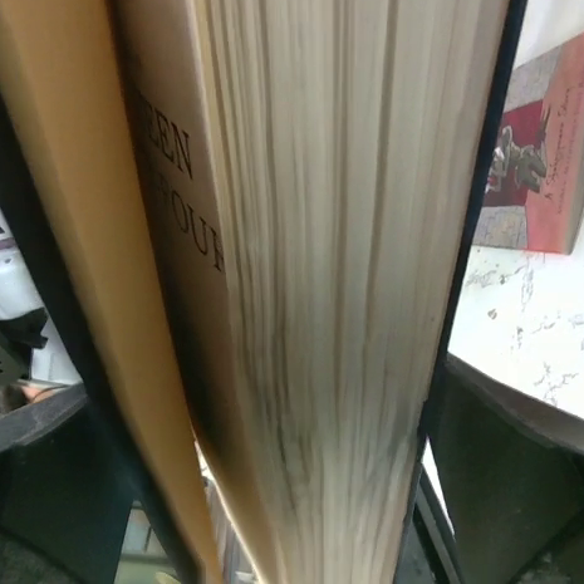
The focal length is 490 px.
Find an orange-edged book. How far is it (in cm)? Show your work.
Pixel: (560, 93)
Edge pixels: (521, 249), (574, 38)
Span in the image = sqrt((574 - 521)^2 + (249 - 38)^2) = 218 px
True span: about 12.9 cm
Depth = focal length * true span / span in the image = 490 * 12.9 / 218 = 29.0 cm
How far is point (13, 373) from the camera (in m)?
0.450
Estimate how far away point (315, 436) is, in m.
0.104
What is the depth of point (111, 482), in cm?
10.6
